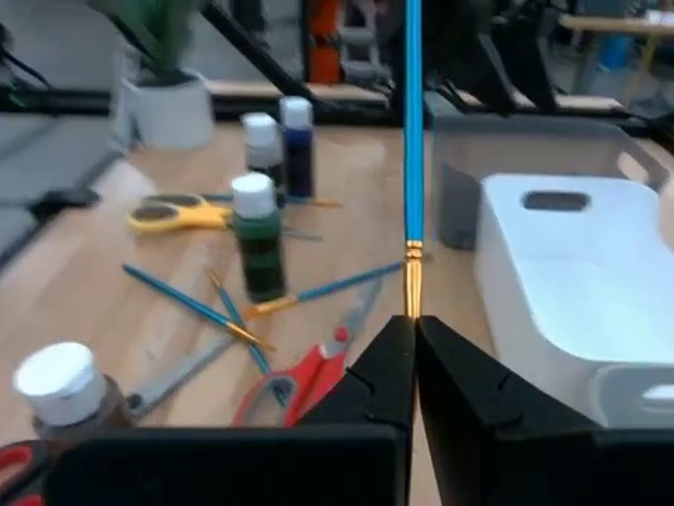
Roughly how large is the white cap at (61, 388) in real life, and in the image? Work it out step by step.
Actual size ≈ 3.3 cm
Endpoints: (42, 349), (78, 421)
Apparent size = √((78 - 42)² + (421 - 349)²) = 80 px
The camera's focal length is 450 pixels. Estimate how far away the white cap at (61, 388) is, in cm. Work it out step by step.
Depth = focal length × actual size / apparent size = 450 × 3.3 / 80 = 18.6 cm
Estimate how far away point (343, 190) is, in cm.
50.5
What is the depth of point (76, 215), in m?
0.446
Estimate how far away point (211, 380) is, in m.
0.294
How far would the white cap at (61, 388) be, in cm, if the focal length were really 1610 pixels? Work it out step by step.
Depth = focal length × actual size / apparent size = 1610 × 3.3 / 80 = 66.4 cm
